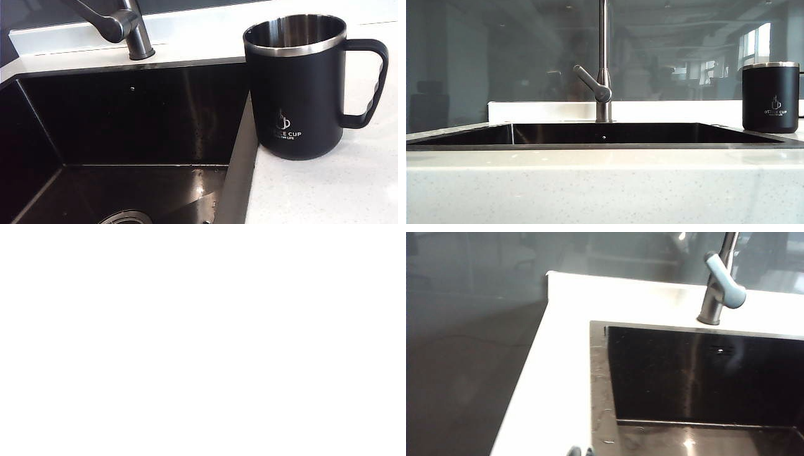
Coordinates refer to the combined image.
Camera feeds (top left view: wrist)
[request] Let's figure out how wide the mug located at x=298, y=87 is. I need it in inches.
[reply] Close to 4.3 inches.
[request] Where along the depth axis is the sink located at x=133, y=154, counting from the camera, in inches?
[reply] Its depth is about 22.9 inches.
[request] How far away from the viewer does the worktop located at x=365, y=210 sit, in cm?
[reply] It's 23.7 centimetres away.
